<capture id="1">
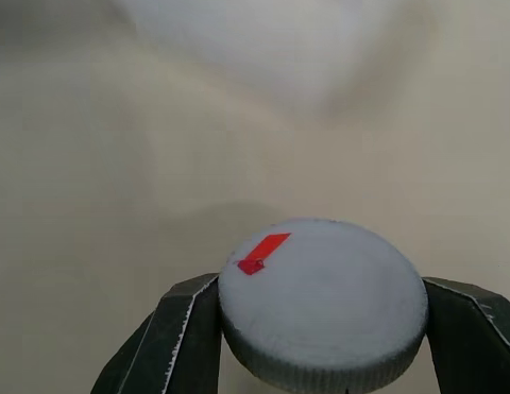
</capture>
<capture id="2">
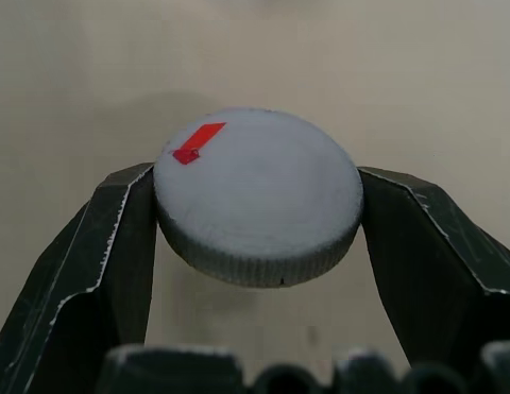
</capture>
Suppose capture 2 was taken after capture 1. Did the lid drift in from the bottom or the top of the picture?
the bottom
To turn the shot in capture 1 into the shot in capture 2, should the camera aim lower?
yes
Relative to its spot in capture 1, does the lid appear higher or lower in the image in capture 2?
higher
